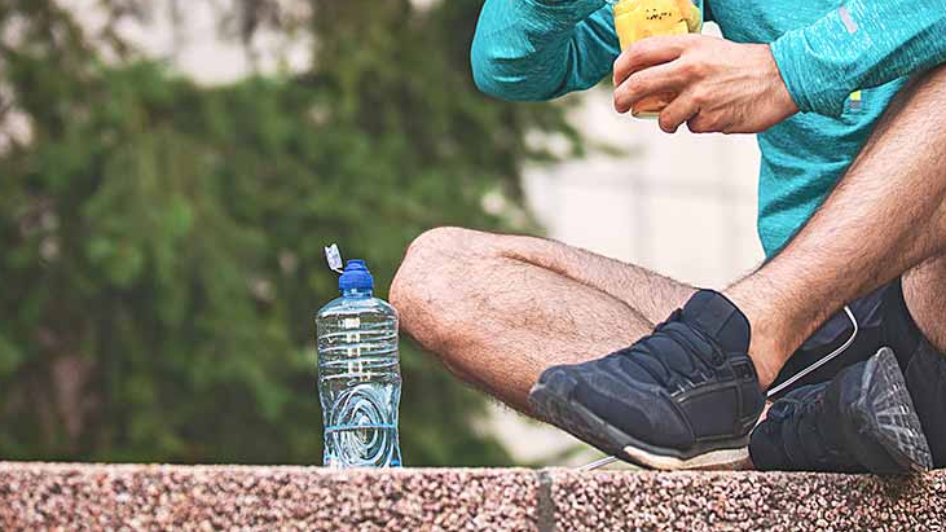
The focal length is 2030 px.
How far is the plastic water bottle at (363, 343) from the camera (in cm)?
322.7
